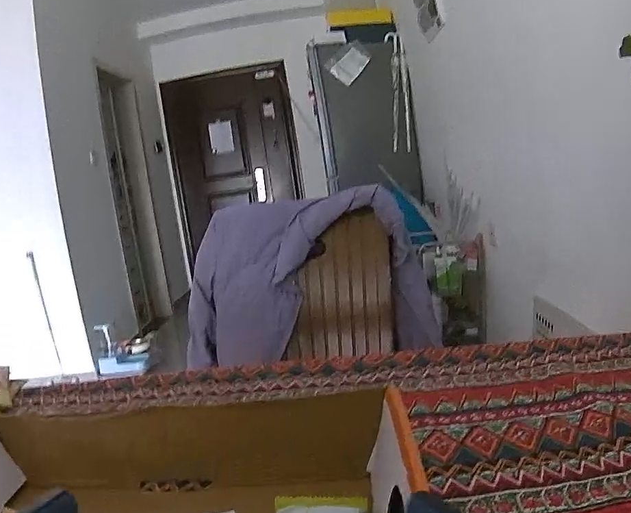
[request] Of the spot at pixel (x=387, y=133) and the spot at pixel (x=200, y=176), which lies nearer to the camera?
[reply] The spot at pixel (x=387, y=133), I think.
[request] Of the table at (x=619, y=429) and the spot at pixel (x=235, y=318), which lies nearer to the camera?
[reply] The table at (x=619, y=429), I think.
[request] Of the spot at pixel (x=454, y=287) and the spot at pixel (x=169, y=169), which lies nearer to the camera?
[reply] The spot at pixel (x=454, y=287), I think.
